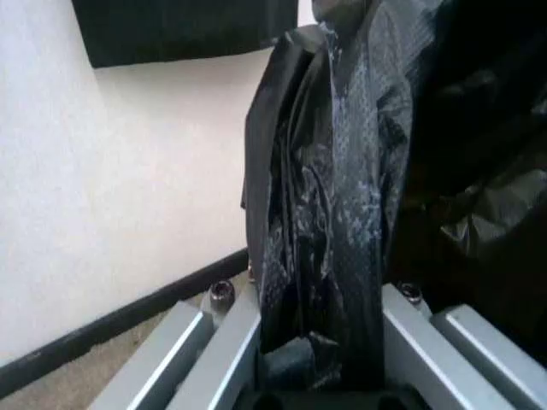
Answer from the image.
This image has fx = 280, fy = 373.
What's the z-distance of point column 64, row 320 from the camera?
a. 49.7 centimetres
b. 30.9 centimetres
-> a
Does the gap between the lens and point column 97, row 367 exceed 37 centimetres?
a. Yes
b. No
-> a
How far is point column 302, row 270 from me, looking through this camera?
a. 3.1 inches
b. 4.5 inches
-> a
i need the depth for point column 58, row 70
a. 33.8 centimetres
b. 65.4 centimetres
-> a
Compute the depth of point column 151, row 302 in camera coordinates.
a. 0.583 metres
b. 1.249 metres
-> a
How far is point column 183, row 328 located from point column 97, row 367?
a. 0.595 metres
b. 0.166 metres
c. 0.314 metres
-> a
